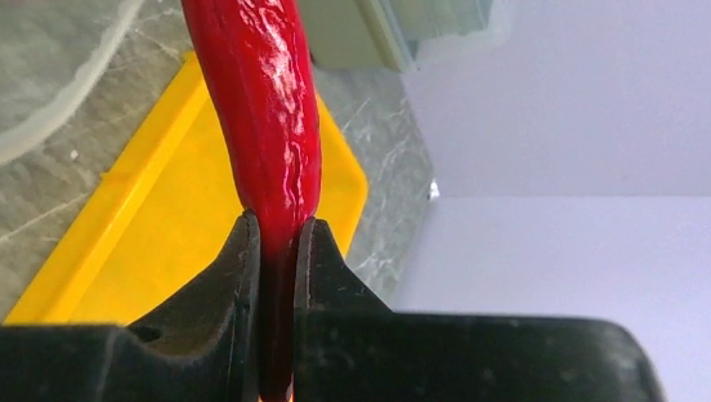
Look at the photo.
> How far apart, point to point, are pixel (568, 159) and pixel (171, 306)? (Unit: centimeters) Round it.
83 cm.
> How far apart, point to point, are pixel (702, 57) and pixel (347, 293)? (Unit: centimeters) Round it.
73 cm.
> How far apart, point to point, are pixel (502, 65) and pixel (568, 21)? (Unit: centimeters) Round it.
10 cm.
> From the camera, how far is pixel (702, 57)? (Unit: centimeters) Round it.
67 cm.
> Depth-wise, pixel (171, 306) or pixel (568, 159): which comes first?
Pixel (171, 306).
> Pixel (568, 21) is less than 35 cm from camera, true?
No.
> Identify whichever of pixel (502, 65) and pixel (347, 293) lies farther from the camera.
Pixel (502, 65).
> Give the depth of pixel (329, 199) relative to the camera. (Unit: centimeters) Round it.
60 cm.
